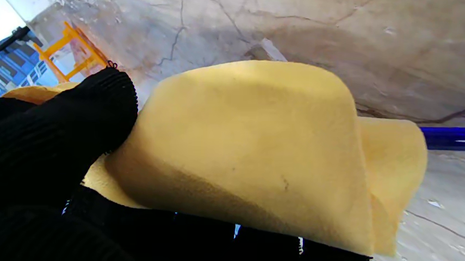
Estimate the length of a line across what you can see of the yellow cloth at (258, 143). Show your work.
Real span: about 7.6 cm
Edges: (137, 119), (422, 177)
Span in pixels = sqrt((422 - 137)^2 + (177 - 119)^2) = 291 px
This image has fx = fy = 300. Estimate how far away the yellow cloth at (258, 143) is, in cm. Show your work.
Distance = focal length * real span / span in pixels = 300 * 7.6 / 291 = 7.8 cm
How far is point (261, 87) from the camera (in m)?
0.078
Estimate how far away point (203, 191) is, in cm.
7.5
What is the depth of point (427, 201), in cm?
11.7
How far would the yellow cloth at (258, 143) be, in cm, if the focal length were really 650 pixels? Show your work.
Distance = focal length * real span / span in pixels = 650 * 7.6 / 291 = 17.0 cm
